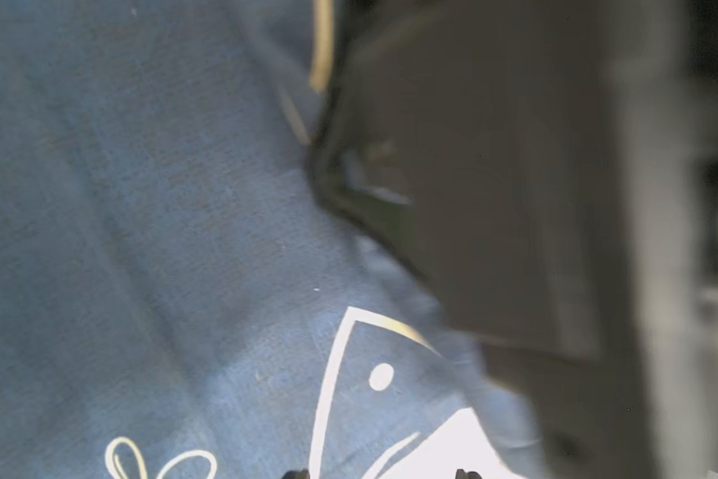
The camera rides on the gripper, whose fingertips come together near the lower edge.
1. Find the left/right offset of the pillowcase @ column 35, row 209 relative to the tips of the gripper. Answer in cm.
Left: 10.8 cm.
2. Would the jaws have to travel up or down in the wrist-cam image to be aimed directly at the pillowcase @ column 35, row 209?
Up.
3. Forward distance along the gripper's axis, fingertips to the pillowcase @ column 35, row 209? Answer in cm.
4.7 cm.
